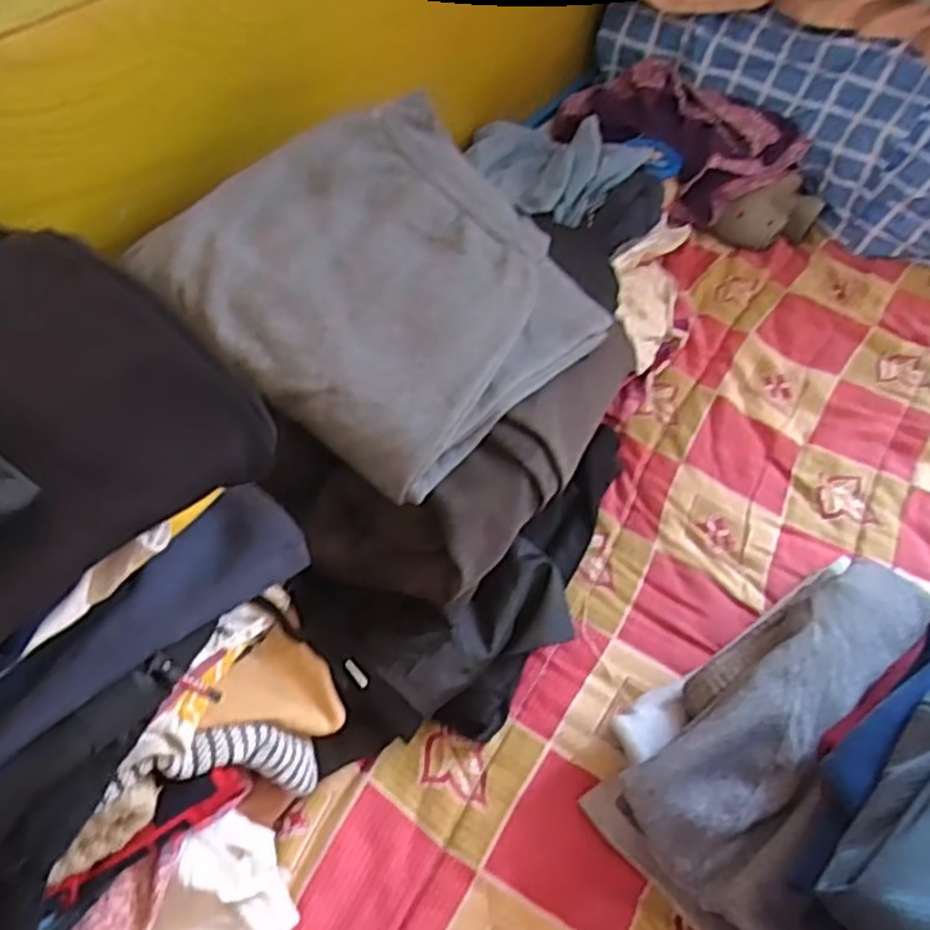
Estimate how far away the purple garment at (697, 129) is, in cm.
94.9
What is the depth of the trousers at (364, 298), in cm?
53.4
